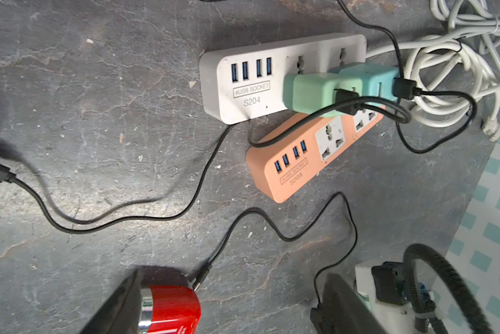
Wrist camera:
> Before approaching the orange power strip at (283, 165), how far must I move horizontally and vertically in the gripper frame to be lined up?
right by 1.9 in and down by 2.3 in
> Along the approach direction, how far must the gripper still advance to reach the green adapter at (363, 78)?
about 6.2 in
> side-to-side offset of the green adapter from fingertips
right by 4.0 in
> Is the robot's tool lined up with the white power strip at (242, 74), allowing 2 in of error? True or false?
true
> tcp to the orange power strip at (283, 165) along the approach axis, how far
about 6.4 in
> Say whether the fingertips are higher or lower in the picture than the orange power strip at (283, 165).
lower
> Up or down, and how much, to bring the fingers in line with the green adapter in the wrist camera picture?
up by 0.7 in
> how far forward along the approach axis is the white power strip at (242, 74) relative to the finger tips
about 6.0 in
